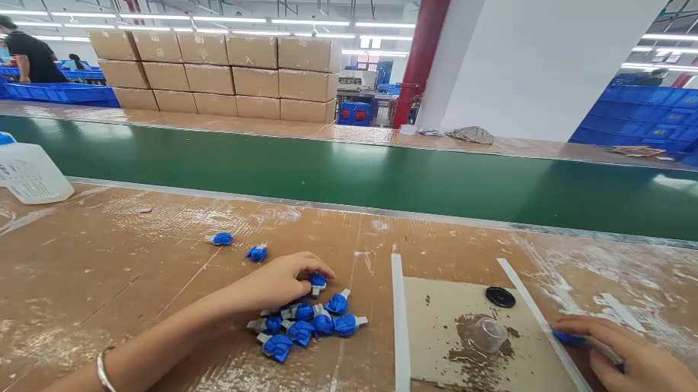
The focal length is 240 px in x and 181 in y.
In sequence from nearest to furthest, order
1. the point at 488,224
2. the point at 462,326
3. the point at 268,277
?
the point at 268,277 → the point at 462,326 → the point at 488,224

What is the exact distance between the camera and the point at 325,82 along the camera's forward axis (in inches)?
53.59

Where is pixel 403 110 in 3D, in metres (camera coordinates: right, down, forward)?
(0.441, -0.918, 1.906)

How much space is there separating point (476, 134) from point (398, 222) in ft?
3.331

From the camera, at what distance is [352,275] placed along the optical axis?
1.247 ft

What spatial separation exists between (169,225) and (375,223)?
39.7 cm

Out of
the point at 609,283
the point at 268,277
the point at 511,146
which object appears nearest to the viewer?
the point at 268,277

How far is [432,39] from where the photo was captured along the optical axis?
157.0 cm

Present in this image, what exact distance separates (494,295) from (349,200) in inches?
41.61

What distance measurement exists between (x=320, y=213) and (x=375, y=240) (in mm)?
137

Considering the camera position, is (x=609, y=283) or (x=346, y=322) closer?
(x=346, y=322)

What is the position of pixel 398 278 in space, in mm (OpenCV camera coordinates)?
(73, 161, 382)

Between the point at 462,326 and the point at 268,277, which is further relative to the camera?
the point at 462,326

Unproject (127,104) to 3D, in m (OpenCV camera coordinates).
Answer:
(-1.766, -0.959, 1.767)

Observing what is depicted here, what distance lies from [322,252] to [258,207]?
208 mm

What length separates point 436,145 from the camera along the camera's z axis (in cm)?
118.7

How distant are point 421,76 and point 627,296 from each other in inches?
77.00

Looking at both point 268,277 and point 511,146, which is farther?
point 511,146

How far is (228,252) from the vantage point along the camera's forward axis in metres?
0.404

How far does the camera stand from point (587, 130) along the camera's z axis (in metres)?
1.543

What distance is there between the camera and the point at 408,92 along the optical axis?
182.1 centimetres

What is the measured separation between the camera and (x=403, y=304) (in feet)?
1.128

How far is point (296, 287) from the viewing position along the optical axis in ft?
0.925
